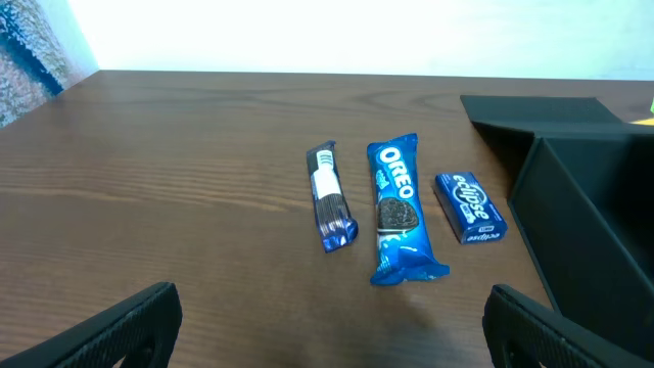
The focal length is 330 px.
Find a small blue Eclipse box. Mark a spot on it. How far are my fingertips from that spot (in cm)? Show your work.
Where the fingertips would meet: pixel (326, 302), depth ≈ 9.5 cm
Small blue Eclipse box: pixel (477, 223), depth ≈ 28.6 cm
Forward = object depth - fingertip depth = 28.6 - 9.5 = 19.1 cm
Right of the fingertips ≈ 12.9 cm
Down from the fingertips ≈ 0.0 cm
Distance = sqrt(forward^2 + right^2 + down^2) = sqrt(19.1^2 + 12.9^2 + 0.0^2) = 23.0 cm
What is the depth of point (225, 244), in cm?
30.5
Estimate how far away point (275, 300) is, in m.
0.26
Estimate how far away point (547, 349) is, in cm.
6.9
